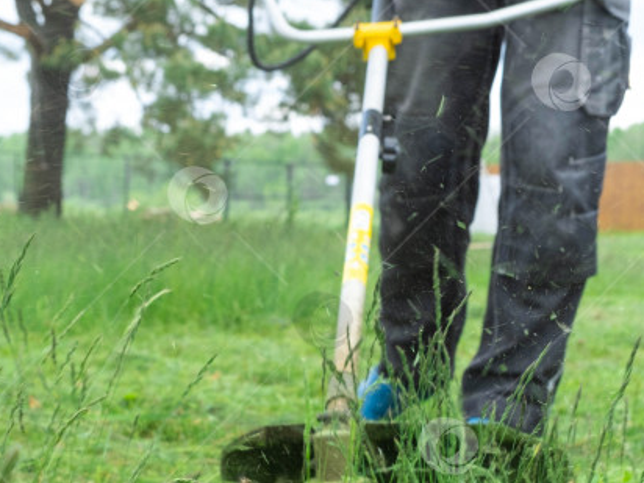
<question>Any idea how far the white shaft tube near (358, 239) is from the trouser pocket near (604, 58)?
A: 1.0 meters
B: 1.8 meters
C: 0.6 meters</question>
<answer>C: 0.6 meters</answer>
<question>Guess how far the trouser pocket near (604, 58) is from the lens.
A: 0.8 meters
B: 3.0 meters
C: 1.5 meters
D: 5.9 meters</question>
<answer>B: 3.0 meters</answer>
<question>What's the real length of the trouser pocket near (604, 58), longest dimension?
A: 0.3 meters
B: 0.2 meters
C: 0.7 meters
D: 0.5 meters</question>
<answer>B: 0.2 meters</answer>
